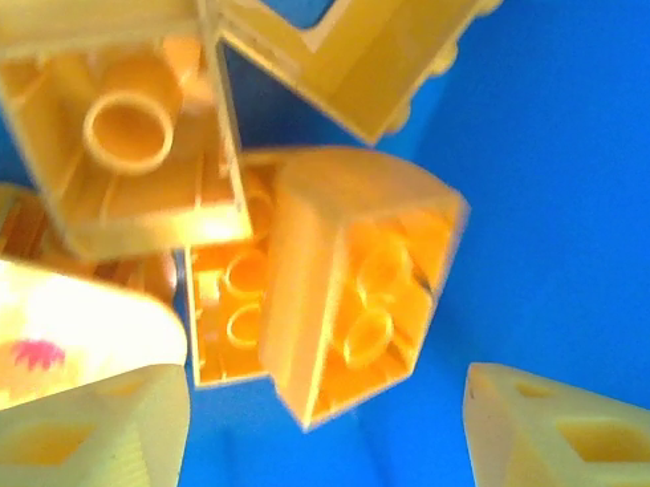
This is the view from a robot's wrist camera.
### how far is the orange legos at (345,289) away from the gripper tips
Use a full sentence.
The distance separating the orange legos at (345,289) from the fingertips is 2.0 centimeters.

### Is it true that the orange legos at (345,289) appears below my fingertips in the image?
No.

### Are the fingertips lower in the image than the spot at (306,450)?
No.

